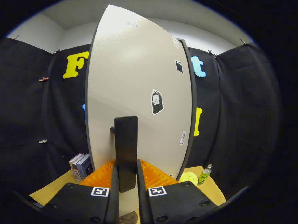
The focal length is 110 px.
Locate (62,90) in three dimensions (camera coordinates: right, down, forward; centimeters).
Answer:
(-73.6, -23.4, 68.4)

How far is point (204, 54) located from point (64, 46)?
1.543 meters

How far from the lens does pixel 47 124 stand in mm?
656

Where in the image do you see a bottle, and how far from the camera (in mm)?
(204,174), 487 mm

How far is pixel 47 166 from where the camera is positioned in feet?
1.762

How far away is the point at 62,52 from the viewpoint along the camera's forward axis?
647 mm

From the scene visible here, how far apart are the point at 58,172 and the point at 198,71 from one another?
182.2 centimetres

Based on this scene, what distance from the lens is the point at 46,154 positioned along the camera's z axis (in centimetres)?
57.9

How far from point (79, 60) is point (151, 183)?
3.431ft

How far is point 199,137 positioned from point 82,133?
3.530 ft

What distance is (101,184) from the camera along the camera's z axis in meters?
0.074

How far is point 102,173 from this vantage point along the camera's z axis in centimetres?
9.5

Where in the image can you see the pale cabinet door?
(140, 91)

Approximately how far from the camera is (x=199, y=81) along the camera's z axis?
90.9 centimetres

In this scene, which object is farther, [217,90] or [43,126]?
[217,90]

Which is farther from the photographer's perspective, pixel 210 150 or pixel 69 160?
pixel 210 150

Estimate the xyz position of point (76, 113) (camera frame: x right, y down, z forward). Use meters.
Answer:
(-0.584, 0.013, 0.723)

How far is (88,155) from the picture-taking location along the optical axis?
0.504 m

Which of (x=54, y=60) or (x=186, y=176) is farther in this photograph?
(x=54, y=60)
